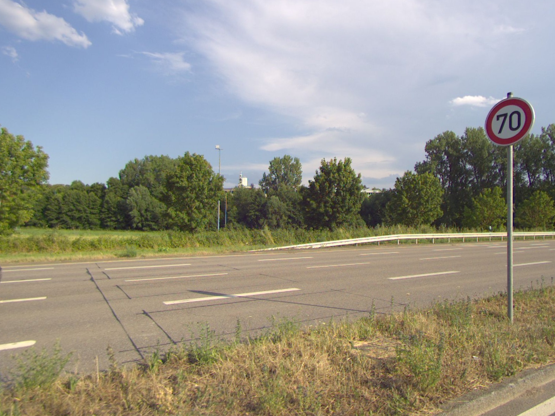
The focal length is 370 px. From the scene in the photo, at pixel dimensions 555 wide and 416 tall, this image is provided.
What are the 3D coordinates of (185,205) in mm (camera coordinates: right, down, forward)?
(-8643, -184, 34539)

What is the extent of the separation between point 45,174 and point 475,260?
1158 inches

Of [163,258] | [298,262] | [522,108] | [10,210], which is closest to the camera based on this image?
[522,108]

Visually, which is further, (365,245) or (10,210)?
(10,210)

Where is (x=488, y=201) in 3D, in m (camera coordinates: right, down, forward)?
(31.34, -0.89, 54.80)

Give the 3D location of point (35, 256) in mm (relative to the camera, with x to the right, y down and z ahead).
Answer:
(-9560, 1862, 14323)

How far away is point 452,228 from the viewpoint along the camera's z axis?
3557cm

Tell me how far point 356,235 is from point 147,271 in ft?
52.9

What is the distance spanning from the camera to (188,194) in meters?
31.5

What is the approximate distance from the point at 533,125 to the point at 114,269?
37.0 ft

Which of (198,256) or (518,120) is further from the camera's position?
(198,256)

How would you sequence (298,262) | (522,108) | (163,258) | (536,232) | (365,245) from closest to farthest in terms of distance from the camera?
(522,108) → (298,262) → (163,258) → (365,245) → (536,232)

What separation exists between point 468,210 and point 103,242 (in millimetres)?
53041

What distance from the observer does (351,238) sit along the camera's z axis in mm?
24176

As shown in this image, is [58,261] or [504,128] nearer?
[504,128]

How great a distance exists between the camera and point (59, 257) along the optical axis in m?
14.6

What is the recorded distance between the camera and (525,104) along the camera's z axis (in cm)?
482

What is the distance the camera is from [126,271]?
35.9 ft

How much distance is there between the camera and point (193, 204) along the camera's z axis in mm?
33881

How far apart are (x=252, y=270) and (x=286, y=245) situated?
413 inches

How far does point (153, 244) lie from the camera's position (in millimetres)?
21640

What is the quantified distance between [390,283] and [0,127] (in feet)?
99.4

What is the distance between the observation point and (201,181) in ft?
104
